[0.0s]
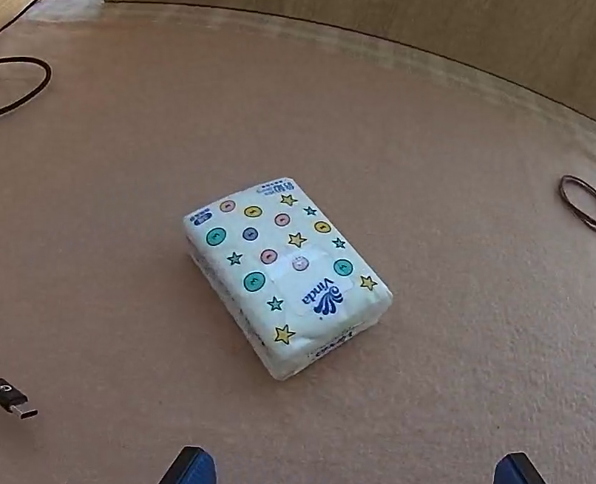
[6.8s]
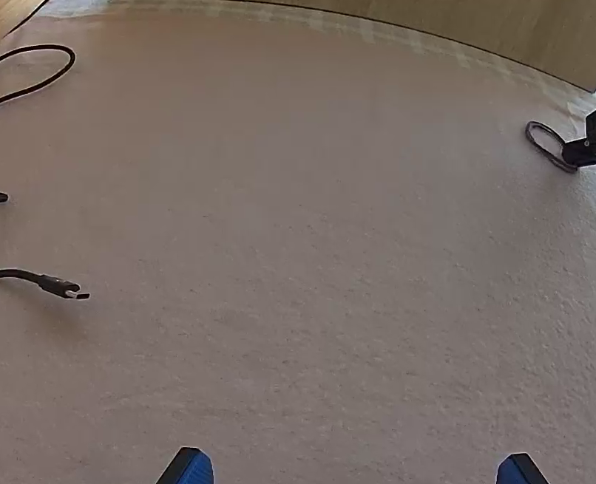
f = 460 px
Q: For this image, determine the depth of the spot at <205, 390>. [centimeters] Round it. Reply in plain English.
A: That's 17 cm.
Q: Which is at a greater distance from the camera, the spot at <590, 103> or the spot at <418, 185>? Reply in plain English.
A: The spot at <590, 103> is farther.
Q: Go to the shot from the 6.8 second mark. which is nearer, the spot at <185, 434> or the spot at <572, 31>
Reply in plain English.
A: The spot at <185, 434> is the nearer one.
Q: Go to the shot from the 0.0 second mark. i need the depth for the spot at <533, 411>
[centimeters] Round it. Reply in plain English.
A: I'd say 18 cm.
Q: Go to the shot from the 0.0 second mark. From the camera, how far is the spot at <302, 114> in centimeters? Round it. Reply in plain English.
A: It's roughly 28 cm from the lens.
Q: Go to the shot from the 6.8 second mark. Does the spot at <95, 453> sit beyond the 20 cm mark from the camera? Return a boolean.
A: false
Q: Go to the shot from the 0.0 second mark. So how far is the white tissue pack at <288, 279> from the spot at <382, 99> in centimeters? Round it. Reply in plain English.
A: Estimated: 20 cm.
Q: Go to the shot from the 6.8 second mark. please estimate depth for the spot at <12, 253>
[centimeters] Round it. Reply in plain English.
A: 20 cm, roughly.
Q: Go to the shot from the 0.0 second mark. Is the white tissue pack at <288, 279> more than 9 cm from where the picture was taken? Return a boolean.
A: true
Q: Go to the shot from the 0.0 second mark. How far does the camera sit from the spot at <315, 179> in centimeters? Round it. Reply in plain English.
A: Its depth is about 24 cm.
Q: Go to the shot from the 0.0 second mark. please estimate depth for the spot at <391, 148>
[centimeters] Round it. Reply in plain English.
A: It's about 28 cm away.
